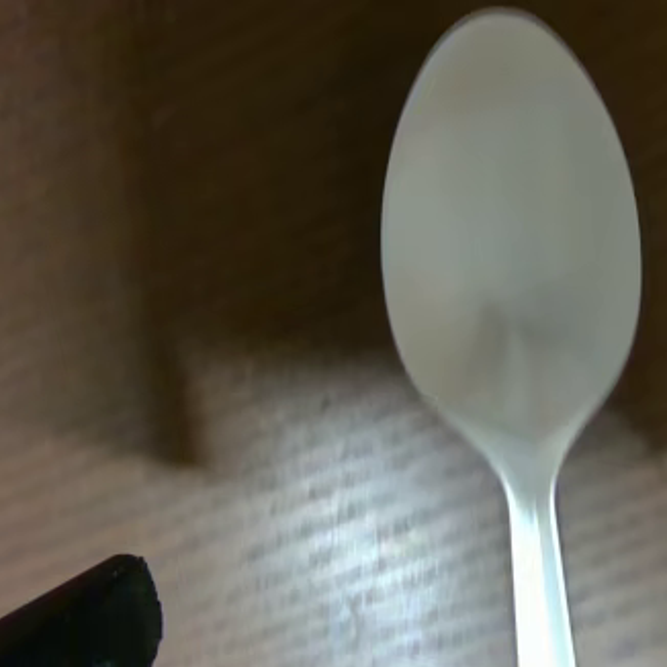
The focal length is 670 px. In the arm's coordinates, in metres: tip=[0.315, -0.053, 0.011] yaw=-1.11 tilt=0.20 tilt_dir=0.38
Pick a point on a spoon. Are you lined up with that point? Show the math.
Spoon: at (512, 258)
Spot straight below the gripper: (429, 532)
Offset right in the picture ≈ 0.012 m
Offset up in the picture ≈ 0.047 m
Picture right, in the arm's axes = (cos(yaw), sin(yaw)) = (cos(-1.11), sin(-1.11)) = (0.445, -0.896)
Picture up, in the arm's axes = (-sin(yaw), cos(yaw)) = (0.896, 0.445)
Move = offset right × picture right + offset up × picture up = 0.012 × (0.445, -0.896) + 0.047 × (0.896, 0.445) = (0.047, 0.010) m
Target = tip + move = (0.315, -0.053) + (0.047, 0.010) = (0.362, -0.043) m
Length of the move = √(0.047² + 0.010²) = 0.048 m
Lined up (within 0.02 m)? 0.048 ≥ 0.02, so no
